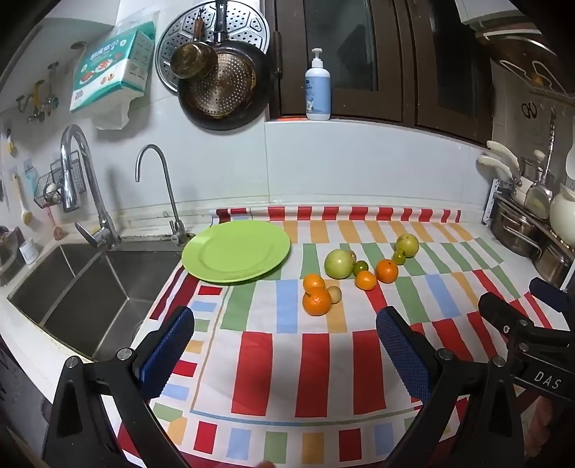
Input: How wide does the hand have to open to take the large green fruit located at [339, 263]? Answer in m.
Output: About 0.049 m
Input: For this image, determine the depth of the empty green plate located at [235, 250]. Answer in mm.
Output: About 446 mm
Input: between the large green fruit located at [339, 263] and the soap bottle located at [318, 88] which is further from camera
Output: The soap bottle
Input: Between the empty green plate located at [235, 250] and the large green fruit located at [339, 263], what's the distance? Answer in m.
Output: About 0.212 m
